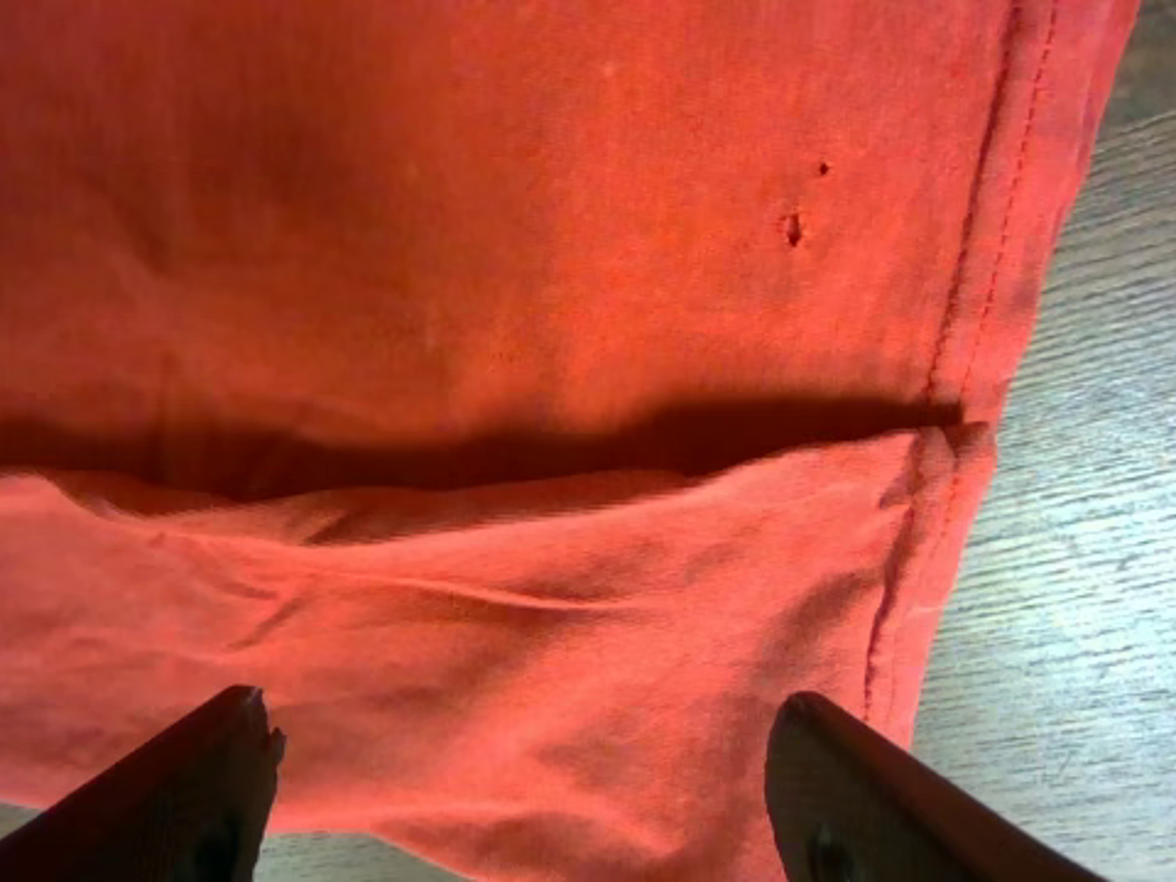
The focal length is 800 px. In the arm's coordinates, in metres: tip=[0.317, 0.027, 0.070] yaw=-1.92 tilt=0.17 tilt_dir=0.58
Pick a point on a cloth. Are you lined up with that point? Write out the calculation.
Cloth: pixel (376, 356)
Where the gripper would land: (567, 502)
Error right in the image: about -0.041 m
Error up in the image: about 0.028 m
Image right, in the arm's axes = (cos(yaw), sin(yaw)) = (cos(-1.92), sin(-1.92)) = (-0.342, -0.940)
Image up, in the arm's axes = (-sin(yaw), cos(yaw)) = (0.940, -0.342)
Move = error right * image right + error up * image up = -0.041 * (-0.342, -0.940) + 0.028 * (0.940, -0.342) = (0.040, 0.029) m
New position = tip + move = (0.317, 0.027) + (0.040, 0.029) = (0.357, 0.056) m
Distance to move = sqrt(0.040^2 + 0.029^2) = 0.049 m
Lined up (within 0.02 m)? 0.049 >= 0.02, so no
